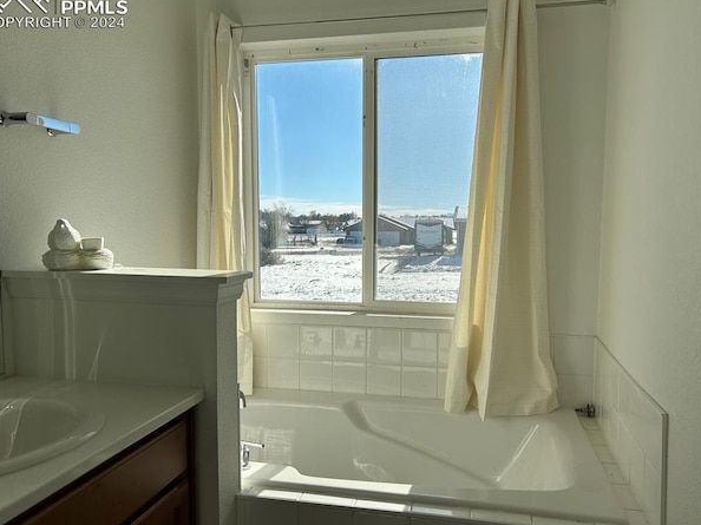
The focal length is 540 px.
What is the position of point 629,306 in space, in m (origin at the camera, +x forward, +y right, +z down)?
(1.81, 0.95, 0.15)

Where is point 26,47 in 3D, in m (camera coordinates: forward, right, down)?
(1.63, -0.97, -0.64)

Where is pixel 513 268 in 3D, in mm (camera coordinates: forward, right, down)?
(2276, 694, 25)

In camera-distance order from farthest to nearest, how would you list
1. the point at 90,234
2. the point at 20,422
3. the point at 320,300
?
1. the point at 320,300
2. the point at 90,234
3. the point at 20,422

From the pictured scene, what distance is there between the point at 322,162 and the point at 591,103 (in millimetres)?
1220

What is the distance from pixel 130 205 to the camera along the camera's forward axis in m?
2.12

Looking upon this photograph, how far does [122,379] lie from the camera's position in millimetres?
1517

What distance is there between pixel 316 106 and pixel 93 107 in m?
1.04

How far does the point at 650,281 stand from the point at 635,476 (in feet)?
1.98

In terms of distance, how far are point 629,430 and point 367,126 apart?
166cm

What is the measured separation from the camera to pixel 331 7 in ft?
8.03

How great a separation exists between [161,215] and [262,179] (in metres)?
0.57

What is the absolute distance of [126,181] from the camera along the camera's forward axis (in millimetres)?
2100

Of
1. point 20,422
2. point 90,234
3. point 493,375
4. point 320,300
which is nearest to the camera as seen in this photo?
point 20,422

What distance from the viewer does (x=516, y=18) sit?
2165 mm

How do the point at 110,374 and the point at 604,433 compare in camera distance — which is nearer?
the point at 110,374

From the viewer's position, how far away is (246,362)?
256 centimetres

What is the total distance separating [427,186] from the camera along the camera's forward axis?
2518 millimetres

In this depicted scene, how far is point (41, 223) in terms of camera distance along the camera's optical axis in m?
1.67

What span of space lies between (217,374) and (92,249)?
1.76 feet

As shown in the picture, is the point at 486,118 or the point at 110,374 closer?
the point at 110,374

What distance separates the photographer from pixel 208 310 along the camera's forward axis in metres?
1.46
